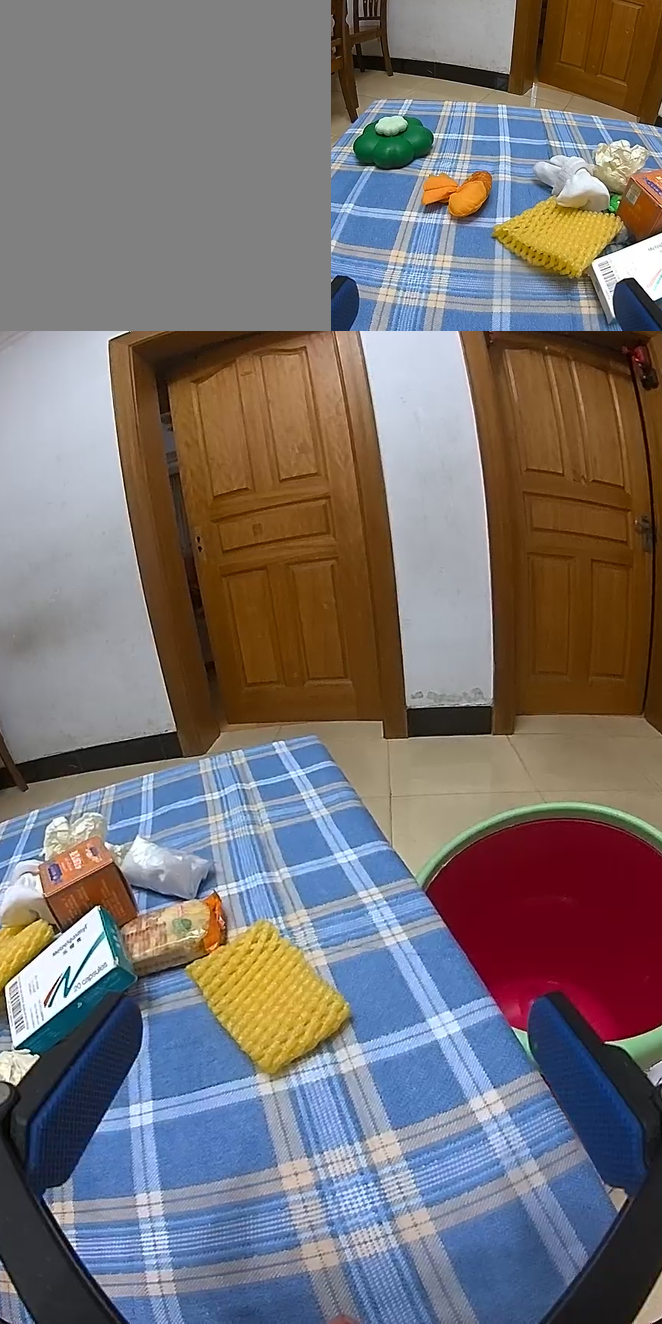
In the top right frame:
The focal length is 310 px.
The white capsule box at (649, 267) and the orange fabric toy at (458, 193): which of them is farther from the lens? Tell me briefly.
That would be the orange fabric toy.

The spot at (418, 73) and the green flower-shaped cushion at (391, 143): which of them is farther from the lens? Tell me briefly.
That would be the spot at (418, 73).

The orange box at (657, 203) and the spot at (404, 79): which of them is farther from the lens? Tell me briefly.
That would be the spot at (404, 79).

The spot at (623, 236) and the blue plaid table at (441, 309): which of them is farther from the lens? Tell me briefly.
That would be the spot at (623, 236).

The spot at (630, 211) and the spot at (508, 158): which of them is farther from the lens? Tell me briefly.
That would be the spot at (508, 158).

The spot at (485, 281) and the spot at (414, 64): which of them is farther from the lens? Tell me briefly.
That would be the spot at (414, 64).

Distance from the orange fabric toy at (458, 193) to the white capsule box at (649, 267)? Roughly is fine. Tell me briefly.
Somewhere around 0.17 m.

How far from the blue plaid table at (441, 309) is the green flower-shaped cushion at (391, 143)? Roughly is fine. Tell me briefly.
That's roughly 0.20 m.

